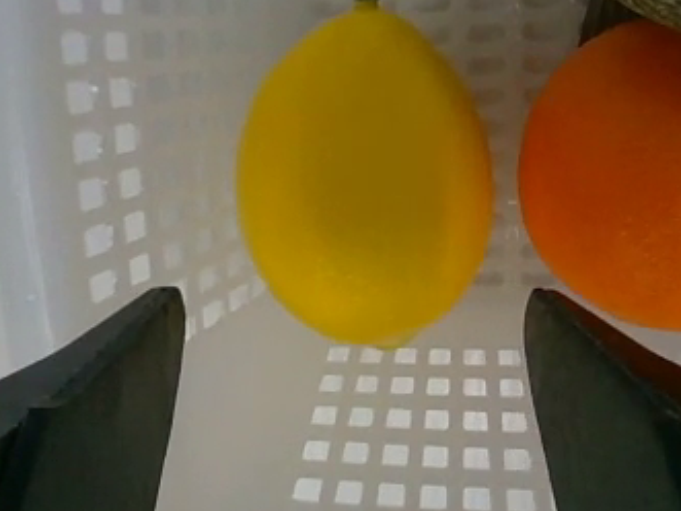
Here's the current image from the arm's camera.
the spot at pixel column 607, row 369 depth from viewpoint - 104mm
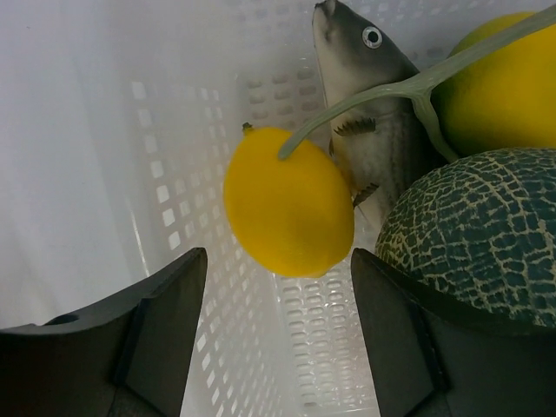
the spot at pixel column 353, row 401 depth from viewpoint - 272mm
